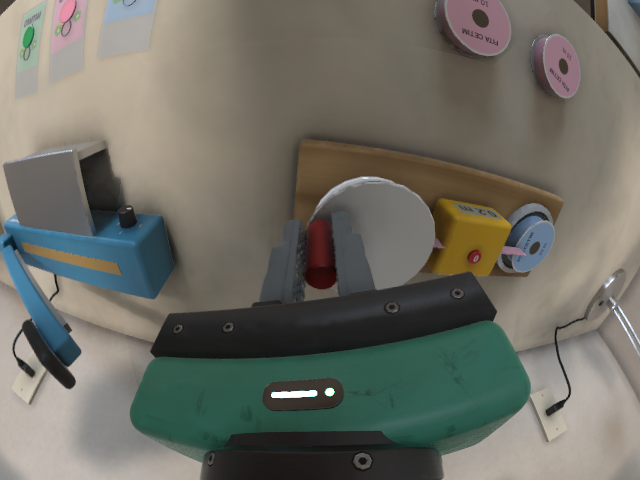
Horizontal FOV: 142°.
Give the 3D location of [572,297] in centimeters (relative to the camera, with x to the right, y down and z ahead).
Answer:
(52.7, 12.0, 34.3)

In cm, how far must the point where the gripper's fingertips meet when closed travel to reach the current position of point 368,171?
7.4

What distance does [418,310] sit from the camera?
0.220ft

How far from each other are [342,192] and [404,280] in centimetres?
9.3

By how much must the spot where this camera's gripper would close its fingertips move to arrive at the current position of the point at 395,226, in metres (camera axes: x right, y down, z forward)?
(0.054, -0.003, 0.011)

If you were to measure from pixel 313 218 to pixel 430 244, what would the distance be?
91 mm

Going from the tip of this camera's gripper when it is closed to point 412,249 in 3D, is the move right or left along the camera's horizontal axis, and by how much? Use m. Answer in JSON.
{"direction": "right", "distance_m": 0.071}

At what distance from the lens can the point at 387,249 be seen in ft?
0.609

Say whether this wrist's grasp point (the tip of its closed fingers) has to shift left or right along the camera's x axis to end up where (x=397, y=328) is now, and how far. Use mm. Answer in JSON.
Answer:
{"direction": "right", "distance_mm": 21}

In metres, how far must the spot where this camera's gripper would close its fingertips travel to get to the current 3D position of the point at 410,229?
0.067

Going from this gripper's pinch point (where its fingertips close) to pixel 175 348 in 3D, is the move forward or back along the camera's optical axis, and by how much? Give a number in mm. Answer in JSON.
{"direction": "back", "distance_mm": 96}

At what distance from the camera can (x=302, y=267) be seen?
13.7cm

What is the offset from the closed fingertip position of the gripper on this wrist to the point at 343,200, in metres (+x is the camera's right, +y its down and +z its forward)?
(0.016, -0.019, 0.000)

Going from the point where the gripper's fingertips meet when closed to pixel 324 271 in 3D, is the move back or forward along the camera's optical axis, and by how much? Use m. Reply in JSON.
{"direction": "back", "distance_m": 0.033}

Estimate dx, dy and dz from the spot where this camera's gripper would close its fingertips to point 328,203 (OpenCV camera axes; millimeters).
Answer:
(6, -17, 1)

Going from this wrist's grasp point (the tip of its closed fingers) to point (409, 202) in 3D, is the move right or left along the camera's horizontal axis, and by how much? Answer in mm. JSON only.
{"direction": "right", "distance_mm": 61}

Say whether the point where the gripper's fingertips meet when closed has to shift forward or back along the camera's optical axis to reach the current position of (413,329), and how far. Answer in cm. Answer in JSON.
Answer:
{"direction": "back", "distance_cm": 10.3}

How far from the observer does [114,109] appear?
17.6cm

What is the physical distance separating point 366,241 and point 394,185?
0.045 m

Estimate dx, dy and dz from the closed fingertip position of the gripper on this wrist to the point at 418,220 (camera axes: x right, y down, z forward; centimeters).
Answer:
(7.1, -0.7, 0.8)
